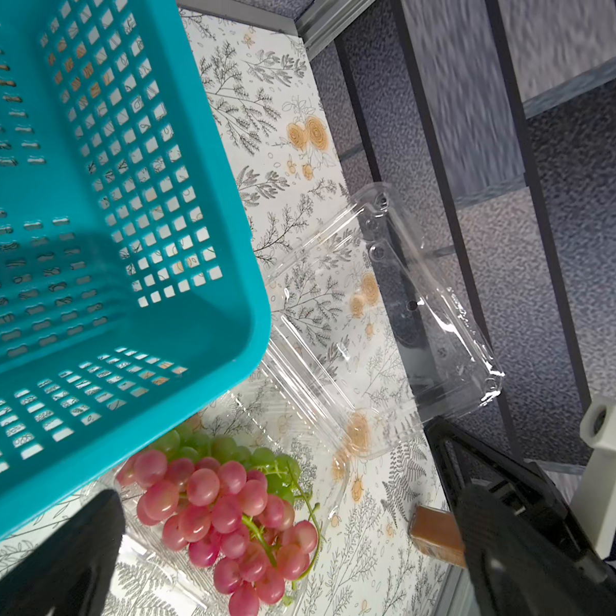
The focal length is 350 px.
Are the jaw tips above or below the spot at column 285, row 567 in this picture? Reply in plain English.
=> In the picture, the jaw tips are above the spot at column 285, row 567.
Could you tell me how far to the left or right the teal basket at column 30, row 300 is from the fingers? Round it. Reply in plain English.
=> In the left-right direction, the teal basket at column 30, row 300 is displaced from the claw by 0.15 m to the left.
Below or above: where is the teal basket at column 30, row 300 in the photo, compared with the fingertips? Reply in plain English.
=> In the photo, the teal basket at column 30, row 300 is above the fingertips.
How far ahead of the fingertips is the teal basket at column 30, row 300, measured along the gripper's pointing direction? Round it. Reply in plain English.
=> Depth-wise, along the approach, the teal basket at column 30, row 300 lies in front of the fingers by 0.12 m.
